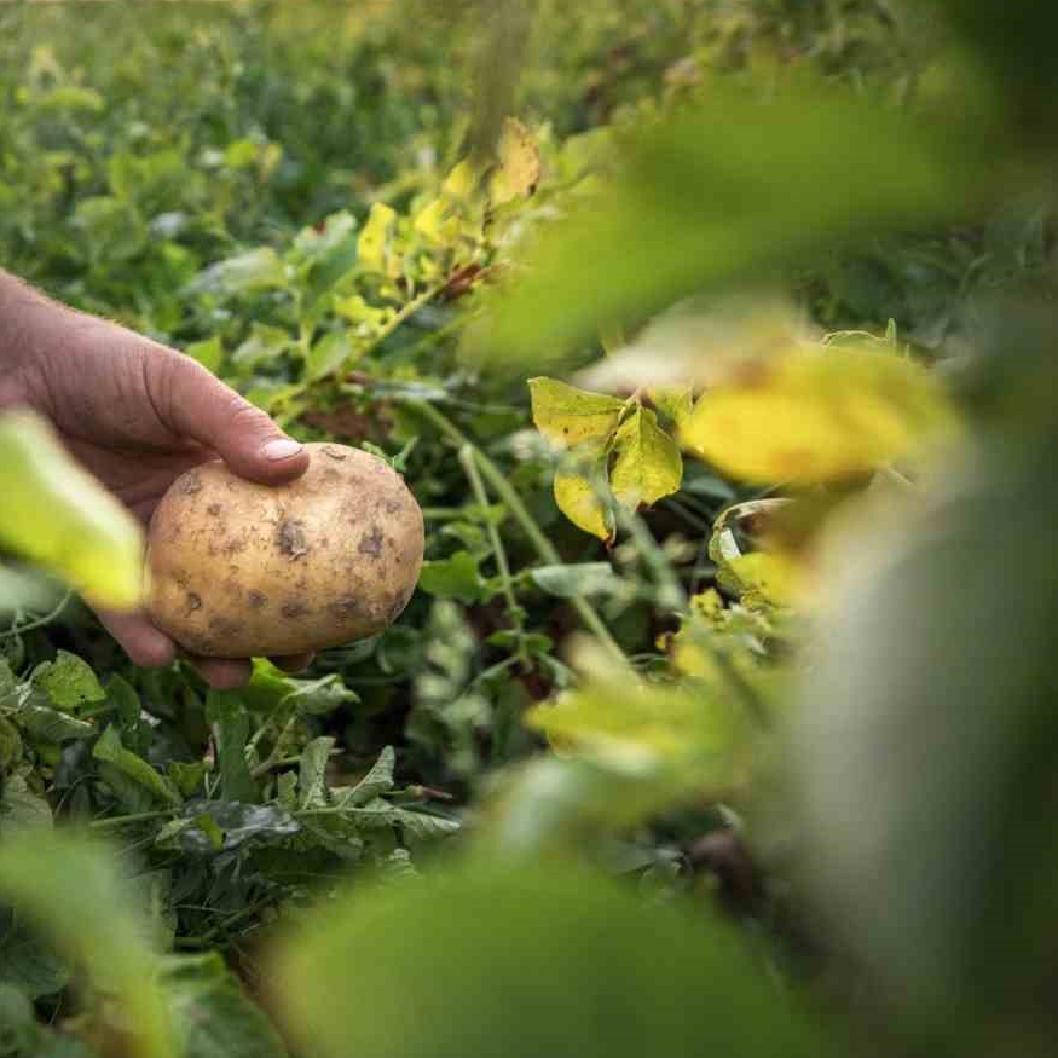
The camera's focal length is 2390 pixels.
Measured from the camera, the farther of the green leaf at (564, 1048) and the potato at (283, 556) is the potato.
The longest side of the blurred leaf in foreground at (729, 210) is approximately 69 millimeters.
The 3D distance between the potato at (283, 556) and the green leaf at (564, 1048) comes to 388 millimeters.
Measured along its longest side, the potato at (283, 556) is about 82 millimeters.
